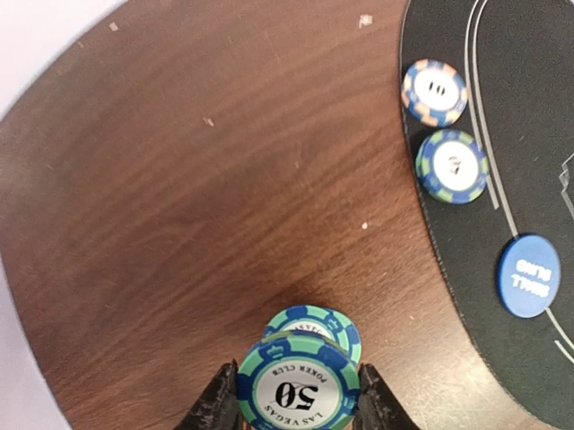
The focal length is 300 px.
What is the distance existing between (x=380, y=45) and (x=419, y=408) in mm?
225

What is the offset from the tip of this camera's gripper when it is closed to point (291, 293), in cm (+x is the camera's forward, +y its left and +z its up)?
(6.4, 0.3, 1.6)

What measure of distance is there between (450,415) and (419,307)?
0.244ft

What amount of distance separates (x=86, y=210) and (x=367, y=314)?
0.636ft

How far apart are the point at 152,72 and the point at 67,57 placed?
122 millimetres

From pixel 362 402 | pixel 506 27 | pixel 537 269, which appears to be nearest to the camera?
pixel 362 402

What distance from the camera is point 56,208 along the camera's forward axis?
7.10 inches

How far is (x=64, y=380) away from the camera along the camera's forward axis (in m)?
0.165

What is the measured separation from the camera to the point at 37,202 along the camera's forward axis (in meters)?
0.184

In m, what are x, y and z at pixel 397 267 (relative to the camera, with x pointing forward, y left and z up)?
(0.153, -0.054, -0.023)

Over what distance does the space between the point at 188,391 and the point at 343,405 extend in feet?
0.381

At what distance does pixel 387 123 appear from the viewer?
16.2cm

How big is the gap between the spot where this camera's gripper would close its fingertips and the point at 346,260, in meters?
0.076

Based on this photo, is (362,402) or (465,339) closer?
(362,402)

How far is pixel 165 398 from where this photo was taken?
0.157 meters

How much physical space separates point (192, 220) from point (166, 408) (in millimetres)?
122

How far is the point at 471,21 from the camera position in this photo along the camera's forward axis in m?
0.162

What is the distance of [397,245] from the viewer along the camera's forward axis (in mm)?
154

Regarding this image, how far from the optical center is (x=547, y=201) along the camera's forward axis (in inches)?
5.66

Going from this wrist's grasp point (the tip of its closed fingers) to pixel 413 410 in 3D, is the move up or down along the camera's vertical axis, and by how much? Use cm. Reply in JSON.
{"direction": "down", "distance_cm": 5.4}

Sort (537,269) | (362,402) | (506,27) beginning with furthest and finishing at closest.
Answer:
(506,27) → (537,269) → (362,402)

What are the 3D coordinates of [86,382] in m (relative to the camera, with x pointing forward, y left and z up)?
(0.163, 0.152, -0.115)

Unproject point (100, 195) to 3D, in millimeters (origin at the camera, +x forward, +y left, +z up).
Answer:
(176, 133, 19)

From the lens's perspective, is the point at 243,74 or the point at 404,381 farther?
the point at 243,74

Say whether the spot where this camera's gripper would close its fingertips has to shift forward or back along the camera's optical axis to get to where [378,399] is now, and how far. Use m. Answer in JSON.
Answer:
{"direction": "back", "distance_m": 0.023}

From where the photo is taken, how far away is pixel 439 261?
14.9 centimetres

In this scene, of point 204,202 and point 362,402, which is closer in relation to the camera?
point 362,402
